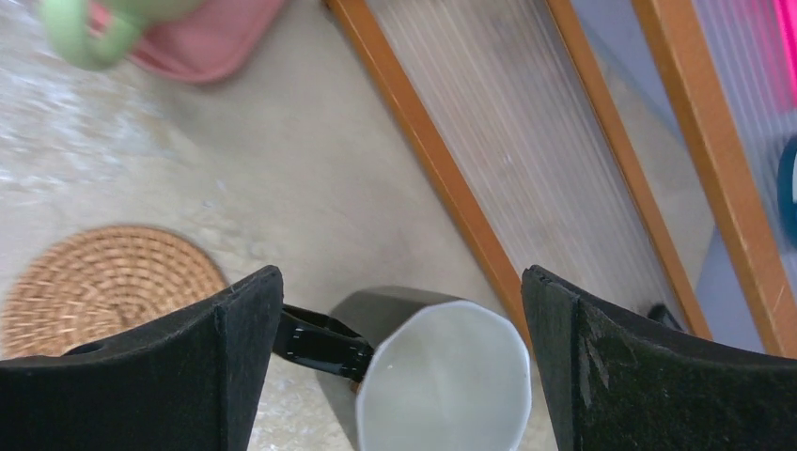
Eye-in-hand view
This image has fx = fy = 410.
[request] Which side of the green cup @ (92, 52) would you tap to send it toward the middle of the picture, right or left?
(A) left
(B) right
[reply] A
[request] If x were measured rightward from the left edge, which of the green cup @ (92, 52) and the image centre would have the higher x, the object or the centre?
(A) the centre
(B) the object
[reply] A
